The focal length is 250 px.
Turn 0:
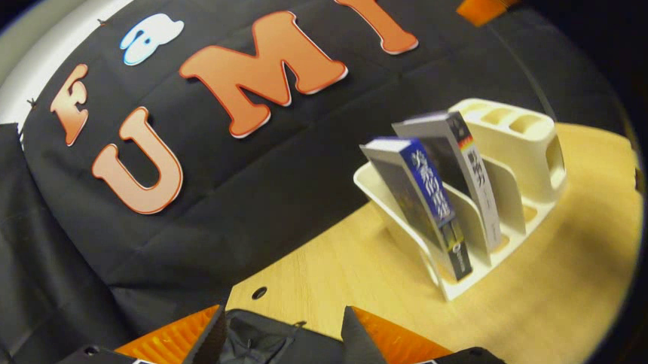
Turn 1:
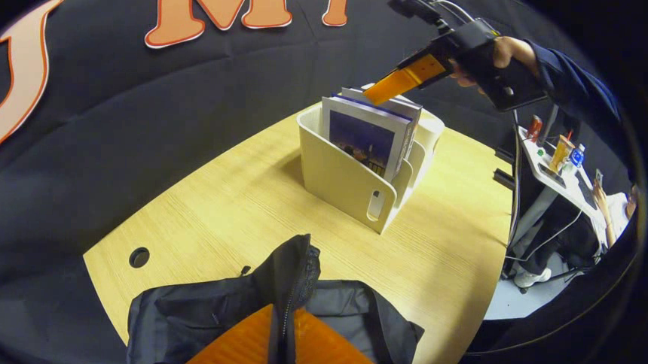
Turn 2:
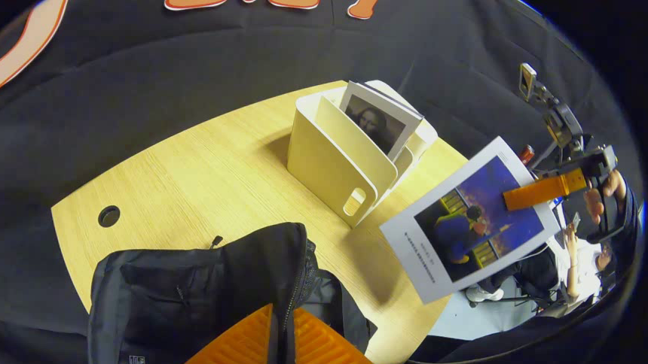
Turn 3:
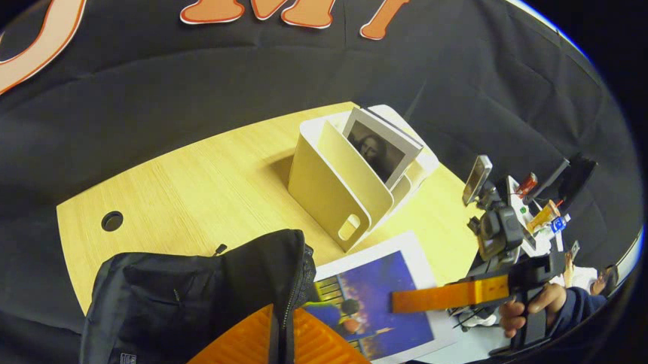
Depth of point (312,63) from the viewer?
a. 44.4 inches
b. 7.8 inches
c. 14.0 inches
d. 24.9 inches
d
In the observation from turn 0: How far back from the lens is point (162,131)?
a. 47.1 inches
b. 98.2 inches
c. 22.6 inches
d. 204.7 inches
c
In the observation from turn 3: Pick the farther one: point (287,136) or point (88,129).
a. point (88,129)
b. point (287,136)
b
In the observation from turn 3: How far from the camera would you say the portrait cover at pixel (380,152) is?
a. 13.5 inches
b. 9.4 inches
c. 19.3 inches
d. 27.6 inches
c
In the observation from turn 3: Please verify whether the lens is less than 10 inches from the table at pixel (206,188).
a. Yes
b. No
b
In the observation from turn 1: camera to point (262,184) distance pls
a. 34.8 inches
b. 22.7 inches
b
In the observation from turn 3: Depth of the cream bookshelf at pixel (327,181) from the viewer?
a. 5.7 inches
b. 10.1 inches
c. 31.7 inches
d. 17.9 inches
d
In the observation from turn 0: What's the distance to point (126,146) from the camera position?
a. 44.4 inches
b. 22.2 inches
b
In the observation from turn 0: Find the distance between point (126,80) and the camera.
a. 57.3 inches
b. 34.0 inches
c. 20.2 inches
c
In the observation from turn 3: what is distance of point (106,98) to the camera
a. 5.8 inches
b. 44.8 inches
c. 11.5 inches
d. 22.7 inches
c
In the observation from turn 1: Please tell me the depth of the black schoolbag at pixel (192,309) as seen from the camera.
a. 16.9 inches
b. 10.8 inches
b
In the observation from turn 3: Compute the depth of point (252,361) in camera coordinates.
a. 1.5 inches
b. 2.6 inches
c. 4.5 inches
b
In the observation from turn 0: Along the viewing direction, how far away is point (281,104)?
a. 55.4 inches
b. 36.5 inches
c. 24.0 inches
c
